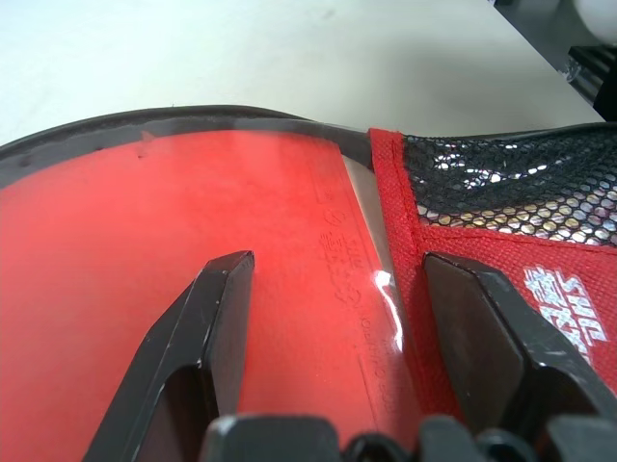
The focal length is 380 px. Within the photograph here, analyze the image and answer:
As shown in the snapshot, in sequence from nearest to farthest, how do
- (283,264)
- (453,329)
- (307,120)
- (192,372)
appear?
(192,372) < (453,329) < (283,264) < (307,120)

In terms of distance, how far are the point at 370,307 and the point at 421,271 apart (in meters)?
0.018

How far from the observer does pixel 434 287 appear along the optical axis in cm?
9.5

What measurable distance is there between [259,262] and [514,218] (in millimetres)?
81

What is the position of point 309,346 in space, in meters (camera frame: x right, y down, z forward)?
(0.001, 0.029, 0.098)

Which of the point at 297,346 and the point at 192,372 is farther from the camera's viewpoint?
the point at 297,346

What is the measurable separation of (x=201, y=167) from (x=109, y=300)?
2.28 inches

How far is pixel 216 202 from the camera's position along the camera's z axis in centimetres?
13.0

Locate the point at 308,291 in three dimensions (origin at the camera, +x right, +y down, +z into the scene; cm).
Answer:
(0.0, 1.6, 10.7)

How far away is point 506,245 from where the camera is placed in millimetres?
110

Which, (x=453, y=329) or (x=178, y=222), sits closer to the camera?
(x=453, y=329)

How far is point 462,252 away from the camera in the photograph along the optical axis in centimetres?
11.0

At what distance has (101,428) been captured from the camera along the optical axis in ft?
0.178

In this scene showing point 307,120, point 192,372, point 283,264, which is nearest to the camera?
point 192,372

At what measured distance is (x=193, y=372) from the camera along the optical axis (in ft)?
0.197

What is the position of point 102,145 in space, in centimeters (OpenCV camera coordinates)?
(-7.9, -3.4, 14.6)

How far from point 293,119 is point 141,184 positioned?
6.5cm

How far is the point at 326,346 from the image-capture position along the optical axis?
9.8 cm

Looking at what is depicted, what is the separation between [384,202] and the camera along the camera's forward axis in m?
0.122

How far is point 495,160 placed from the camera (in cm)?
12.8

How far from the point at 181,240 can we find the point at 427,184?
0.269 ft
